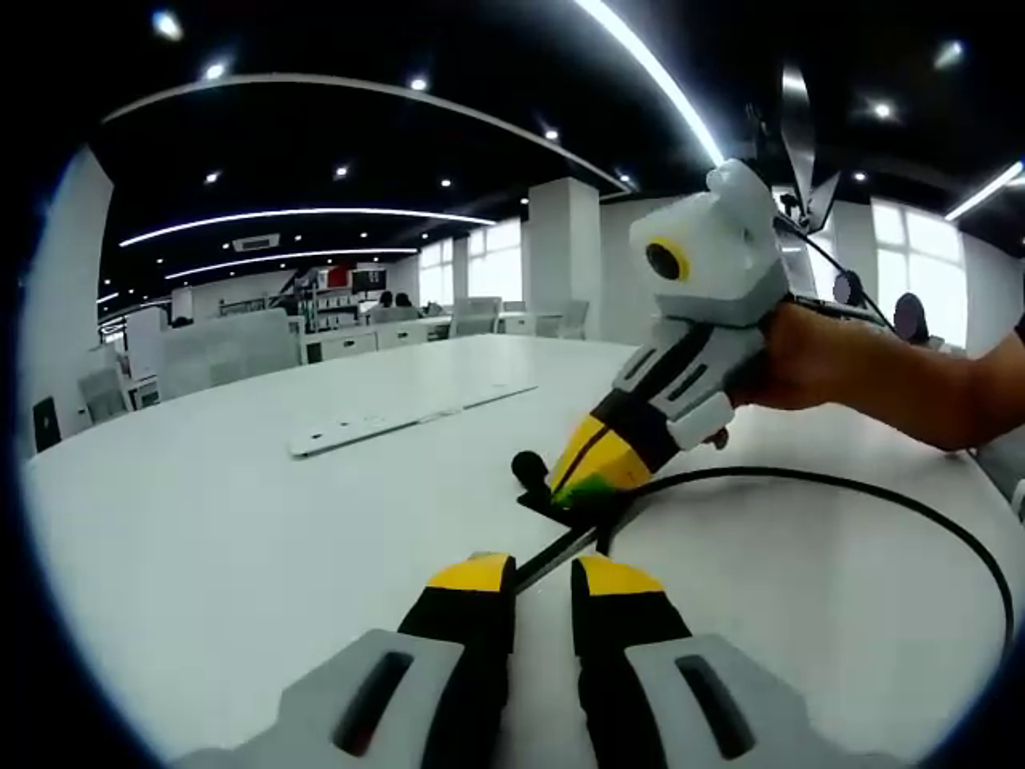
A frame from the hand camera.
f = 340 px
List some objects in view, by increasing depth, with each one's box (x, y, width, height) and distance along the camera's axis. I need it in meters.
- gray office chair: [448, 296, 53, 42]; 2.528 m
- gray office chair: [557, 300, 32, 40]; 3.459 m
- gray office chair: [368, 306, 52, 19]; 3.612 m

